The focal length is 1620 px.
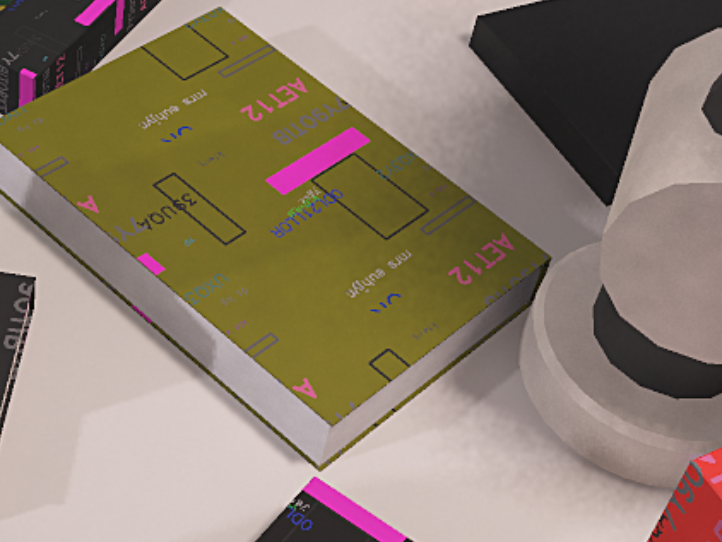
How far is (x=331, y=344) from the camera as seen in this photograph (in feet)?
2.35

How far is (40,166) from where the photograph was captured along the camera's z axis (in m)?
0.76

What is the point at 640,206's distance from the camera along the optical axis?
636 millimetres

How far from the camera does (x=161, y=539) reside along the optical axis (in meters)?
0.67

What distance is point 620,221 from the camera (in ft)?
2.12

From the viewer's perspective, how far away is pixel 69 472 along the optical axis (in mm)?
688

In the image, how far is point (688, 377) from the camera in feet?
2.35

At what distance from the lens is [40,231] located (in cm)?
77.6

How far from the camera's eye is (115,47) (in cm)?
87.4
